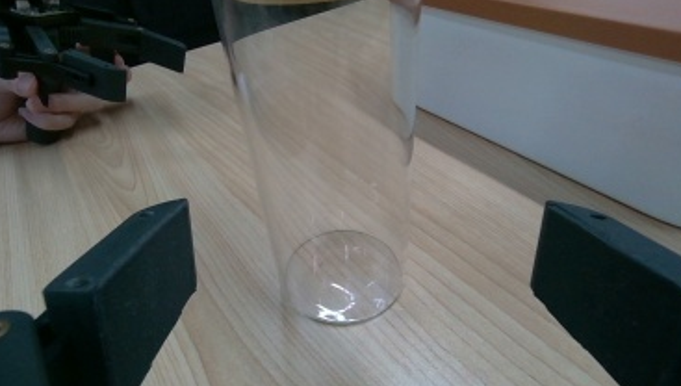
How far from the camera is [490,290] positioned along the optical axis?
198 mm

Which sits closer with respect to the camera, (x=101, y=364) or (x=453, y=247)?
(x=101, y=364)

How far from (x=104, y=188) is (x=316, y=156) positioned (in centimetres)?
22.2

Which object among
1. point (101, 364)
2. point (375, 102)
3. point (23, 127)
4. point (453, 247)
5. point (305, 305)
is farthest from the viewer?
point (23, 127)

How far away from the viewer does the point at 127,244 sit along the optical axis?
0.237 feet

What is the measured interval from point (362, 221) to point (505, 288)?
0.093 metres

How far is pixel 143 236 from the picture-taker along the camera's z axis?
0.247 feet

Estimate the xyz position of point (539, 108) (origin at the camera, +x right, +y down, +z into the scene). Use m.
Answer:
(0.121, -0.052, 0.249)

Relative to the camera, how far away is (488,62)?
26.4 cm

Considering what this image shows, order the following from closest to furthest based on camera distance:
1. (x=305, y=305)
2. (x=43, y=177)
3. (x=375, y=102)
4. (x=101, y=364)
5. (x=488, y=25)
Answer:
(x=101, y=364) < (x=375, y=102) < (x=305, y=305) < (x=488, y=25) < (x=43, y=177)

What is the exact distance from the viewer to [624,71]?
0.202 m

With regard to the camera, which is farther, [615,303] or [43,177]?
[43,177]

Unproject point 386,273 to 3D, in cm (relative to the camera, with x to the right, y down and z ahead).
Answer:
(2.0, 3.5, 17.5)

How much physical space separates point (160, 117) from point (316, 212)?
0.924 feet

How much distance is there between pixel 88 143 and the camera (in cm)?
33.6

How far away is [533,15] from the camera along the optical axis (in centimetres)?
22.5

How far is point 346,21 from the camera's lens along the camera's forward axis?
0.108 meters

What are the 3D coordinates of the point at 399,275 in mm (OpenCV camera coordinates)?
(27, 38, 188)

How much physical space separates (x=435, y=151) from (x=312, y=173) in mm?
181

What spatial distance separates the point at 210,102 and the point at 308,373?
0.295 meters

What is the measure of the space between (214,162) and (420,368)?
0.210 meters

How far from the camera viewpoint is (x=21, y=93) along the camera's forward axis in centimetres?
27.5
